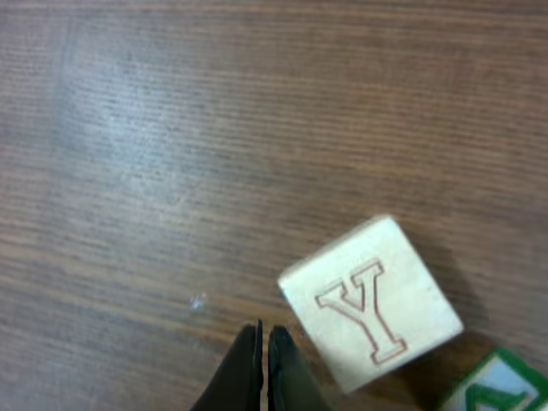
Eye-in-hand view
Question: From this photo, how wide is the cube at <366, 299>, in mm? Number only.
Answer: 30

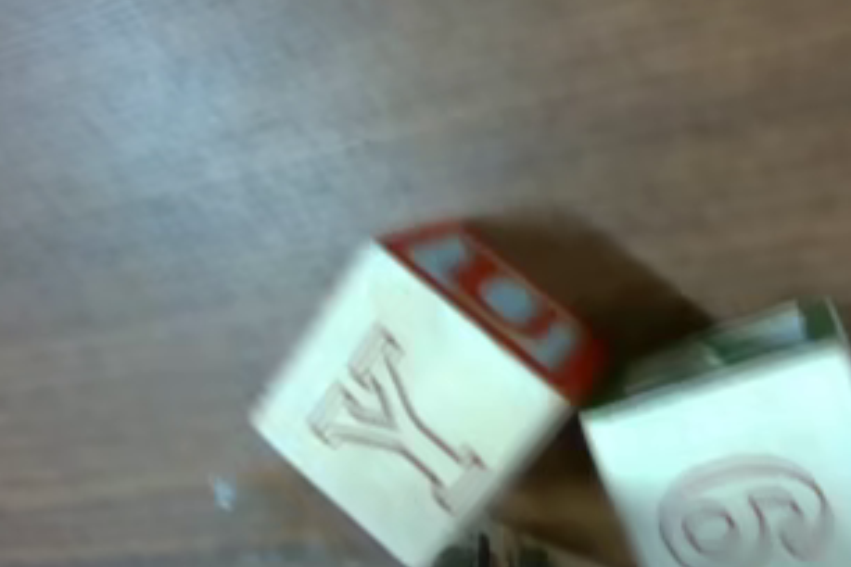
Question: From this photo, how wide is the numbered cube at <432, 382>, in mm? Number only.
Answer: 30

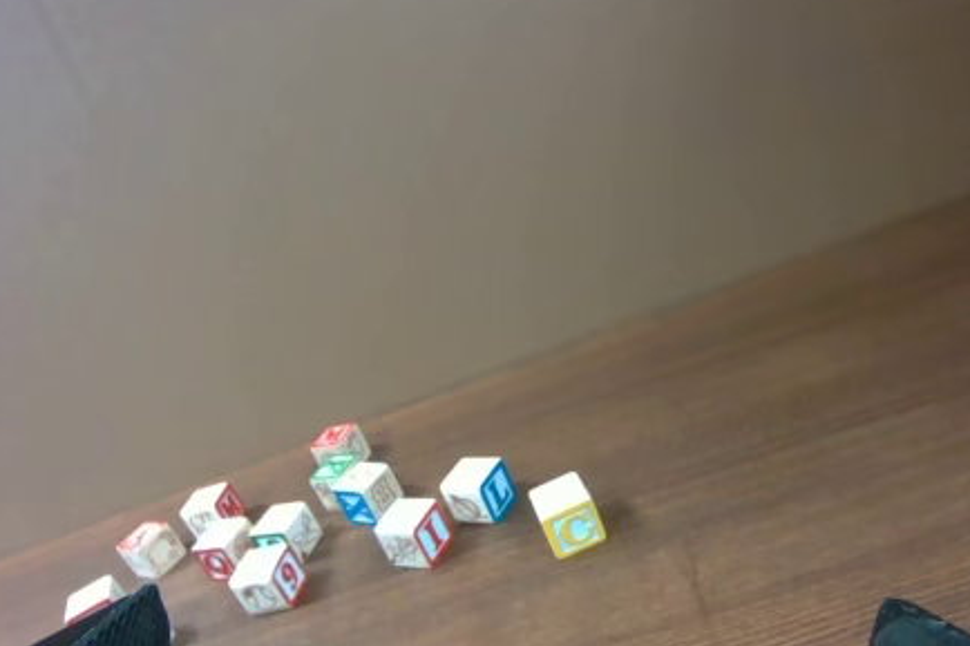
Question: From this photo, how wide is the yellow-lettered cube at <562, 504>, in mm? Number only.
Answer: 29

